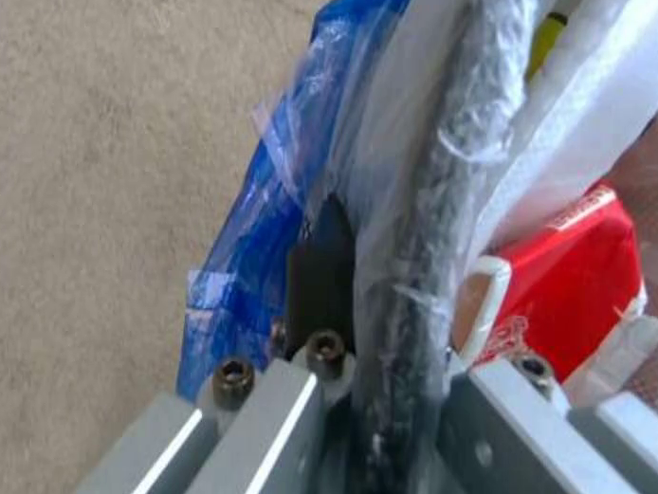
Prompt: Verify: pixel (551, 298) has smaller depth from the camera than the bag liner at pixel (419, 205).
Response: no

Prompt: does pixel (156, 56) exceed 620 millimetres in distance from the camera
Response: no

Prompt: Pixel (173, 350) vs pixel (412, 341), which is nearer the lens?
Response: pixel (412, 341)

